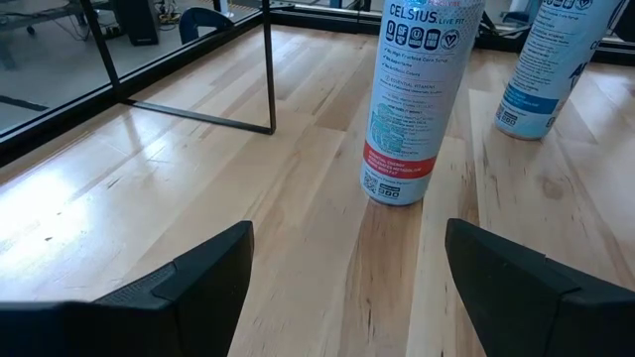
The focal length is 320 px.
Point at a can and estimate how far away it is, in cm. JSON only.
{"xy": [429, 26], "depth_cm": 17.1}
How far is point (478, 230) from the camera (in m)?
0.094
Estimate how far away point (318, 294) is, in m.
0.202
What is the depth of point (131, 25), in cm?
297.8
